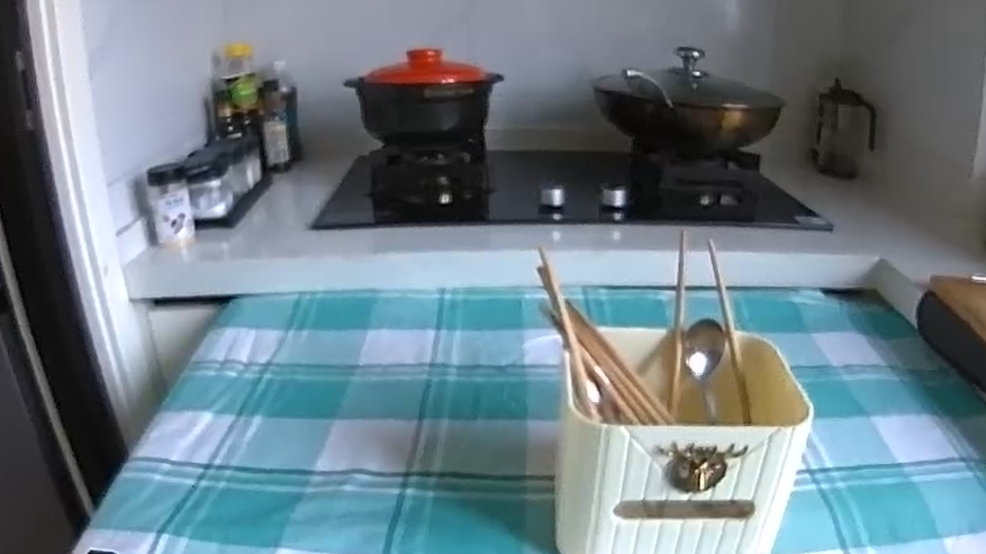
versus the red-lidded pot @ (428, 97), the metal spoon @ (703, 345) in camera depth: closer
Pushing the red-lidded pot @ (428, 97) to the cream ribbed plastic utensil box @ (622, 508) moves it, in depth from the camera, closer
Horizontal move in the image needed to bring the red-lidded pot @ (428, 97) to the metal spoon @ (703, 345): right.
